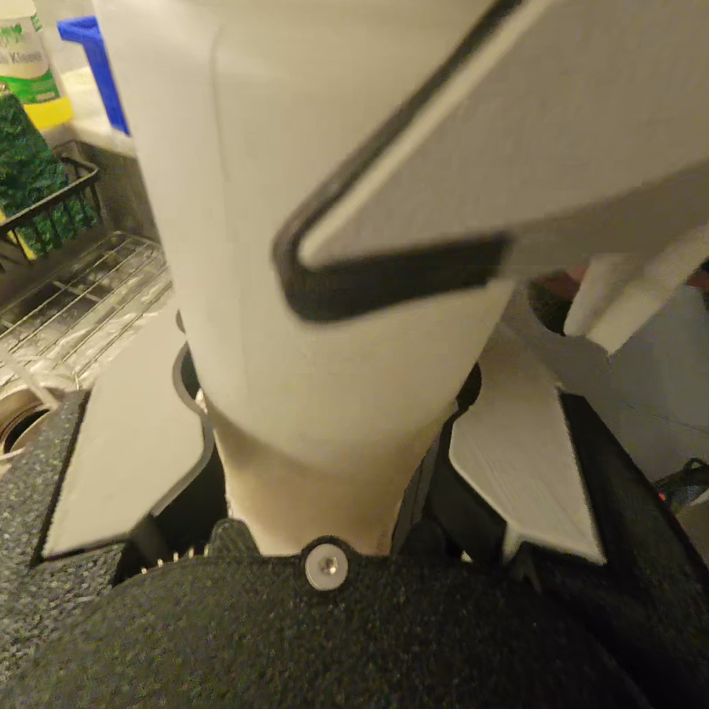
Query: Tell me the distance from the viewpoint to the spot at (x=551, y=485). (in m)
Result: 0.071 m
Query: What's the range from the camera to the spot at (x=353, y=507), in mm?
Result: 105 mm
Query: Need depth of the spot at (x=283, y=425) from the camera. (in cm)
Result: 7.7 cm
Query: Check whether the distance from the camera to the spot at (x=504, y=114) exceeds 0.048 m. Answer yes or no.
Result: no
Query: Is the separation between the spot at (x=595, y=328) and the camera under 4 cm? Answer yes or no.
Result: no
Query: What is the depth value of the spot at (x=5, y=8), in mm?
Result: 328 mm
